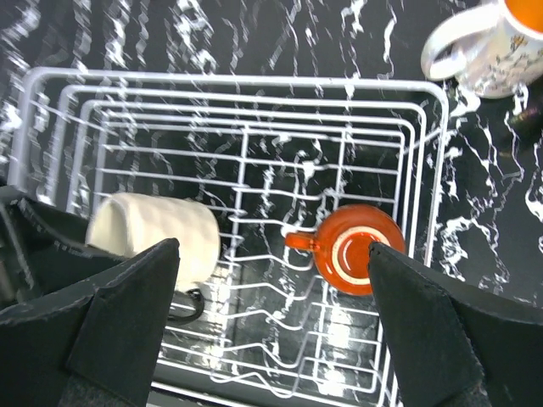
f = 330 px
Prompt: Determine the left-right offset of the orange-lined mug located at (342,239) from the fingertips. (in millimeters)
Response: 59 mm to the right

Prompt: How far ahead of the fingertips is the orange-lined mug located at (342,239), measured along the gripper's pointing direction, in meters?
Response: 0.079 m

